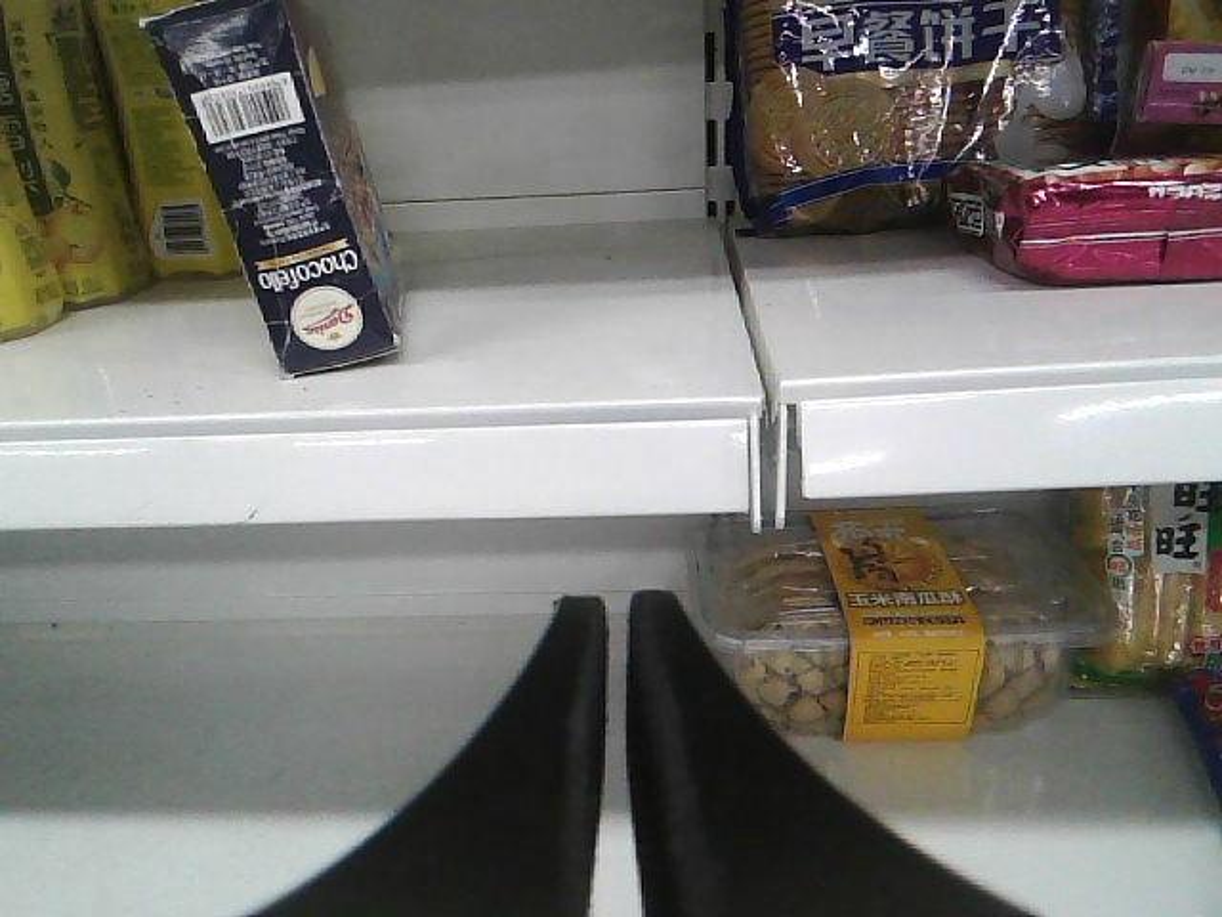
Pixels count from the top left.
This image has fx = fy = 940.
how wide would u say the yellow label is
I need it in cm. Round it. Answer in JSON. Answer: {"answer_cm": 7}
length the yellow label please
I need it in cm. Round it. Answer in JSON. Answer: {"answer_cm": 15}
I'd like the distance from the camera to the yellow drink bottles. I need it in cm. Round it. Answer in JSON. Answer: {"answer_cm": 45}
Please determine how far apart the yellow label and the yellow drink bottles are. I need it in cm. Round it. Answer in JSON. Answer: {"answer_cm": 48}
